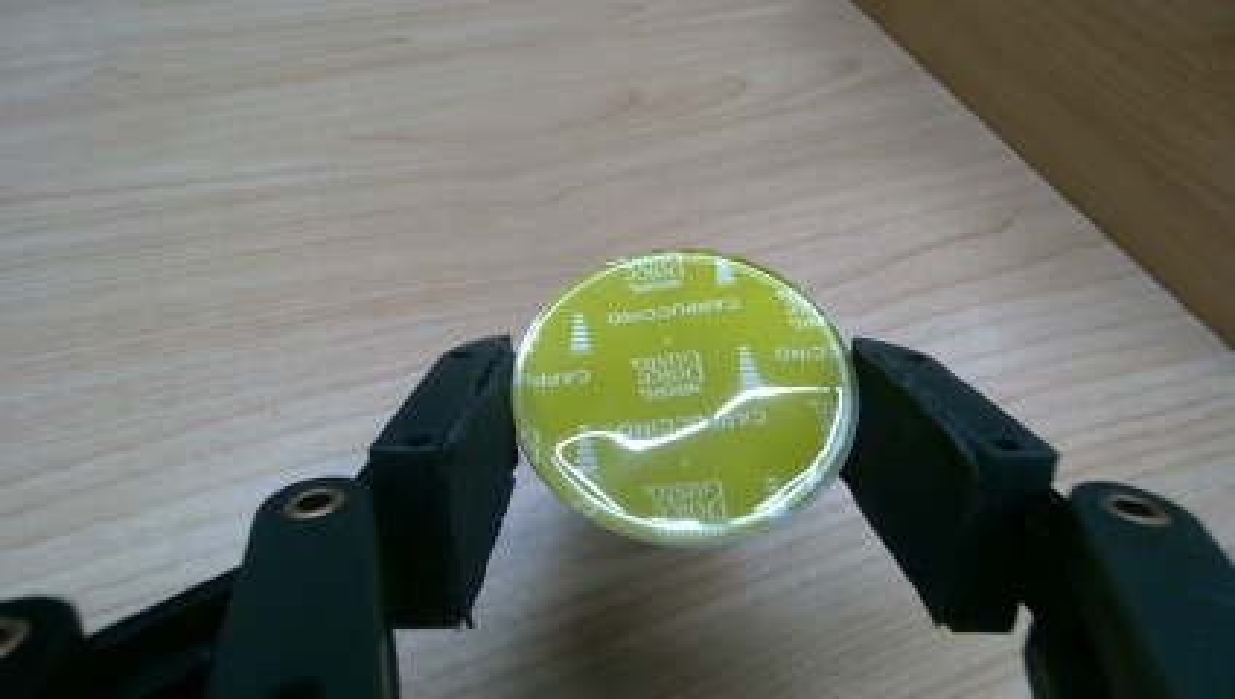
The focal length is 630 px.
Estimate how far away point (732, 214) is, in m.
0.194
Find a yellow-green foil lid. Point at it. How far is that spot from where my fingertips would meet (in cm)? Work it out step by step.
Where the fingertips would meet: pixel (671, 391), depth ≈ 11.4 cm
Yellow-green foil lid: pixel (683, 397), depth ≈ 8.5 cm
Forward = object depth - fingertip depth = 8.5 - 11.4 = -2.9 cm
Right of the fingertips ≈ -0.1 cm
Down from the fingertips ≈ -0.1 cm
Straight-line distance = sqrt(forward^2 + right^2 + down^2) = sqrt((-2.9)^2 + (-0.1)^2 + (-0.1)^2) = 2.9 cm
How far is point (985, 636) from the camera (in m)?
0.125
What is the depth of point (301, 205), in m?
0.187
